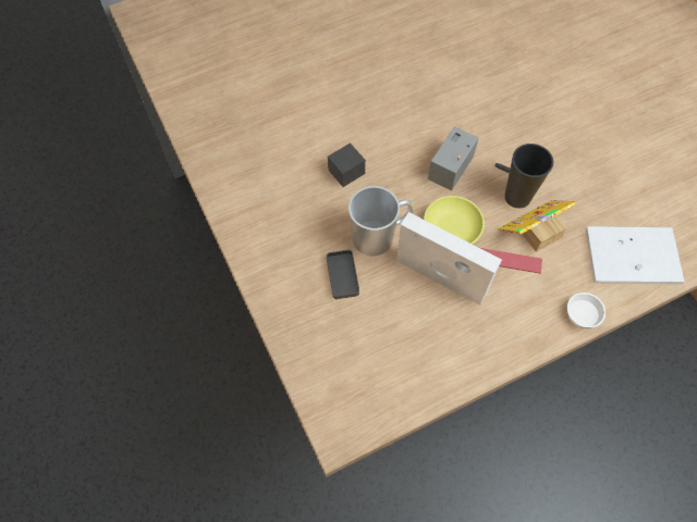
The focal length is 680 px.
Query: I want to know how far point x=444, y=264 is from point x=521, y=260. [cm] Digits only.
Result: 15.7
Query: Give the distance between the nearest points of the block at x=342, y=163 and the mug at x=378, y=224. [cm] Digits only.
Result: 7.8
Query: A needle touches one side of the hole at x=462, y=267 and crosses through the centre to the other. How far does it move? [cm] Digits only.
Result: 2.8
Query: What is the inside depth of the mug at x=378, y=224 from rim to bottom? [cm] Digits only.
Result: 9.8
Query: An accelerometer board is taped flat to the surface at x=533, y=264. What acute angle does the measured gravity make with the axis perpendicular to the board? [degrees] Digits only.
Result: 1
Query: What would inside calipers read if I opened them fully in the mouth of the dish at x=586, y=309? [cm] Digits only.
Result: 5.7
